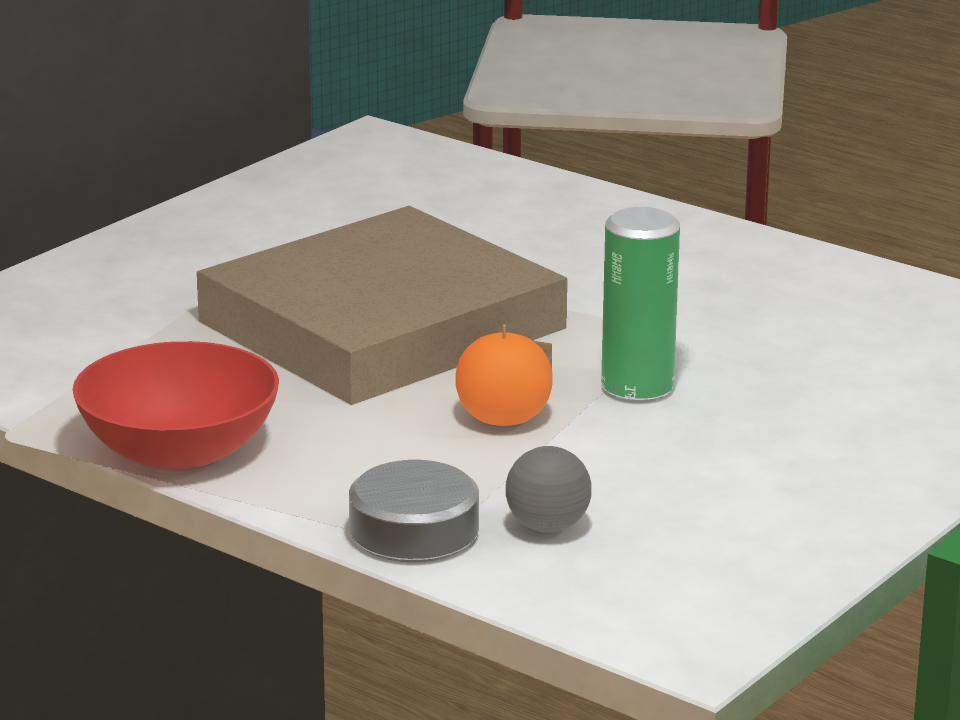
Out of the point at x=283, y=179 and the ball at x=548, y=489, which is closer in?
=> the ball at x=548, y=489
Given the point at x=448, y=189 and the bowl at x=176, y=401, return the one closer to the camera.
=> the bowl at x=176, y=401
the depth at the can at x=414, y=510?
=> 177 cm
